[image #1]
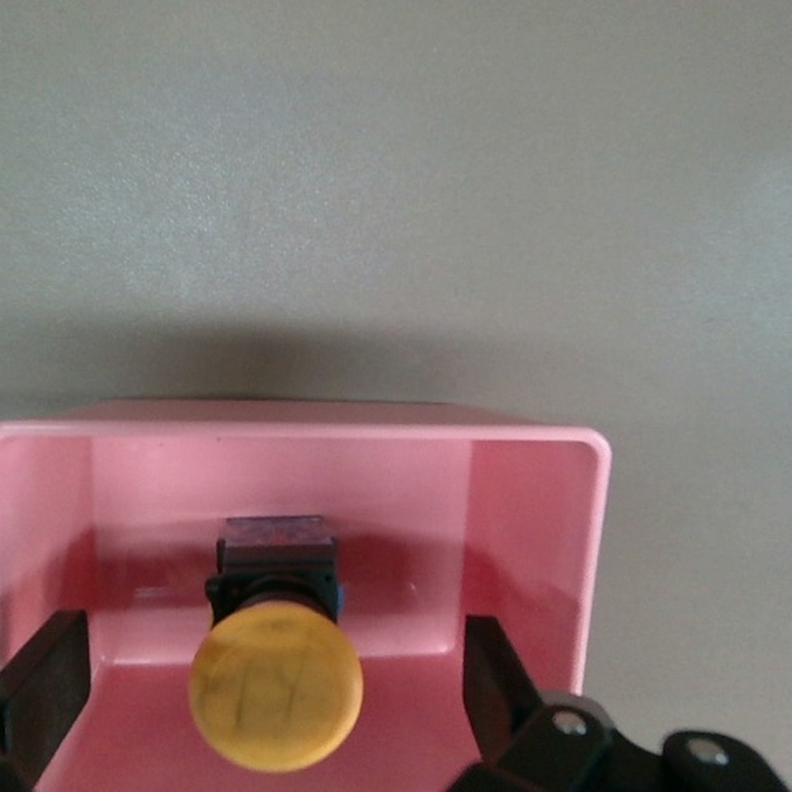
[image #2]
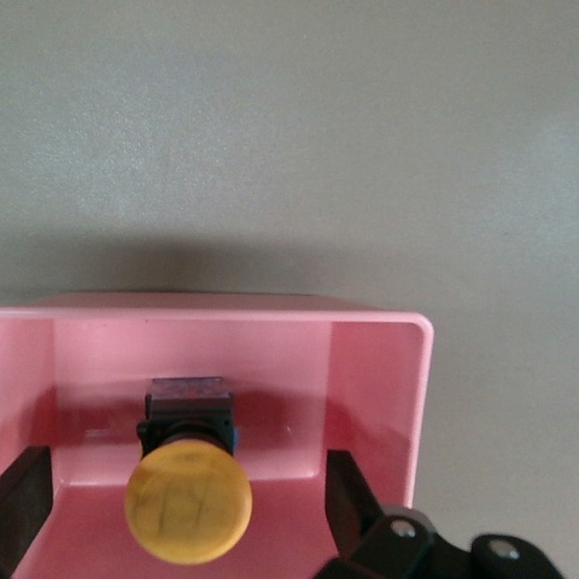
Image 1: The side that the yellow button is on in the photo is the left.
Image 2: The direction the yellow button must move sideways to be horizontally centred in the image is right.
